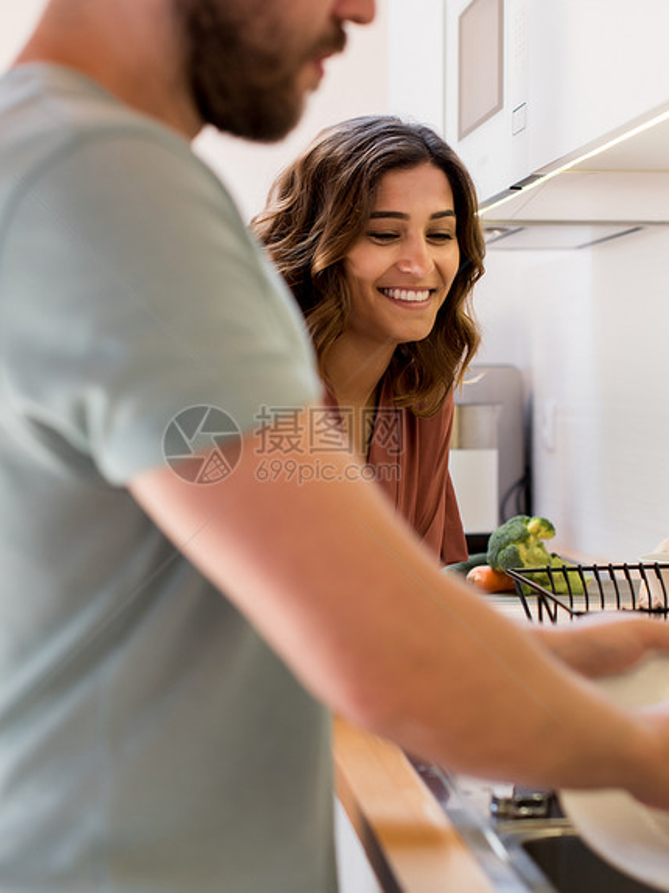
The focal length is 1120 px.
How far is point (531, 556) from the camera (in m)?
1.601
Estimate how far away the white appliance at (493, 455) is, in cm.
227.5
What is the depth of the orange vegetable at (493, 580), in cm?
161.3
